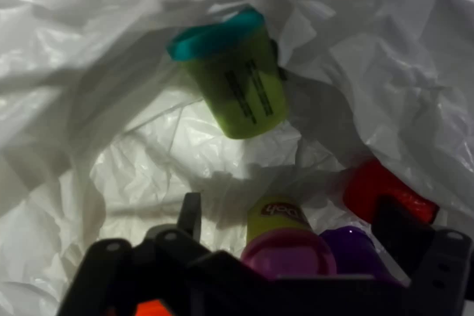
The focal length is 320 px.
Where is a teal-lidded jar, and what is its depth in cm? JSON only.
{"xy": [244, 87], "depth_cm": 14.4}
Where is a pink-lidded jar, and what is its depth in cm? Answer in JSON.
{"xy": [287, 255], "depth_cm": 16.9}
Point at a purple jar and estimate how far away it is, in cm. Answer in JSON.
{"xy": [353, 250], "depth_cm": 20.2}
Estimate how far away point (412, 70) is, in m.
0.124
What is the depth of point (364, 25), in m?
0.116
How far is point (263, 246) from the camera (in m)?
0.169
